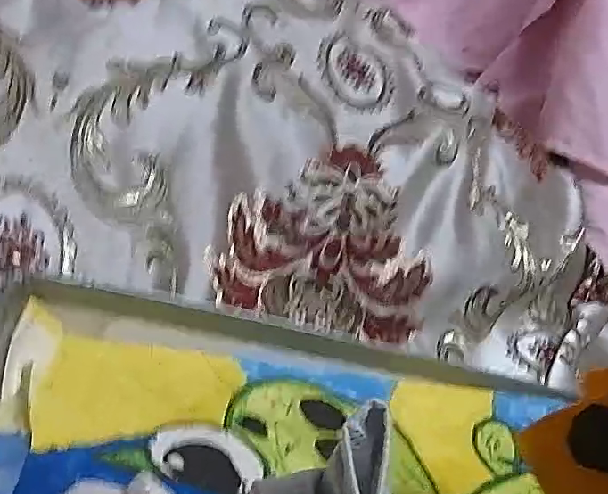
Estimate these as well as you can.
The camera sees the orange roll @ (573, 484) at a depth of 8.2 inches.
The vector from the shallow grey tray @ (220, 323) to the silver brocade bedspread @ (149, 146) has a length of 4.4 inches.
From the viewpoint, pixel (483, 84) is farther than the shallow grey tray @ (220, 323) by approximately 18.1 inches.
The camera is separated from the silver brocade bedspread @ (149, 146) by 14.3 inches.
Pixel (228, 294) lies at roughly 14.9 inches from the camera.
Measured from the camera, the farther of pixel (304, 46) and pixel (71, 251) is pixel (304, 46).
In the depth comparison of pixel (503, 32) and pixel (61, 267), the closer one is pixel (61, 267).
